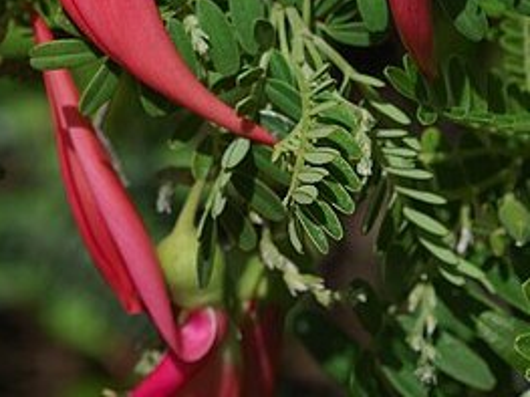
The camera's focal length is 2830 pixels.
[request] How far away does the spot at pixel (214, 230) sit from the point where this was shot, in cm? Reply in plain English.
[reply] The distance between the lens and the spot at pixel (214, 230) is 34.3 centimeters.
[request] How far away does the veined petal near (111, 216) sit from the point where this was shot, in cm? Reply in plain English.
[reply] The distance between the lens and the veined petal near (111, 216) is 33.8 centimeters.
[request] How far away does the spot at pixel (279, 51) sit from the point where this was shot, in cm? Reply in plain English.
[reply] The distance between the lens and the spot at pixel (279, 51) is 33.8 centimeters.
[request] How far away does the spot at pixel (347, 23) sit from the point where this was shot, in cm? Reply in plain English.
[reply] The distance between the lens and the spot at pixel (347, 23) is 34.7 centimeters.
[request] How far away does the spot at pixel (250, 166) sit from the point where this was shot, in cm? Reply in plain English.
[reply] The distance between the lens and the spot at pixel (250, 166) is 33.5 centimeters.
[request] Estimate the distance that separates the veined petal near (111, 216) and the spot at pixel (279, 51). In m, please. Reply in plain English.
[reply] distance from the veined petal near (111, 216) to the spot at pixel (279, 51) is roughly 0.028 meters
